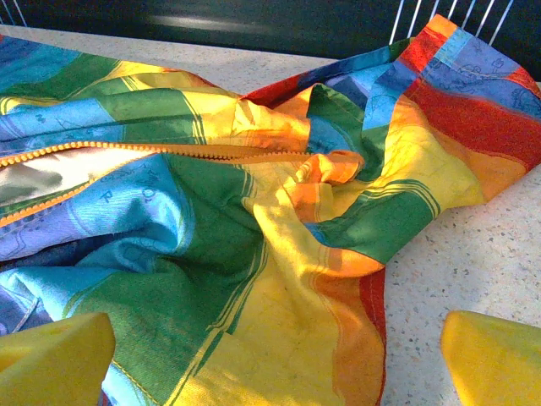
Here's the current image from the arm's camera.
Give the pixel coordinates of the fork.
No fork in view, so I can't say.
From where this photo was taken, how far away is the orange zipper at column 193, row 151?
21.8 cm
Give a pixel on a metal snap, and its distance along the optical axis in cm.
I can't find the metal snap in this picture.
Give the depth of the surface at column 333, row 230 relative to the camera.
19.0 cm
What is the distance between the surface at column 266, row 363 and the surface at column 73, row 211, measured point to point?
11.7 cm
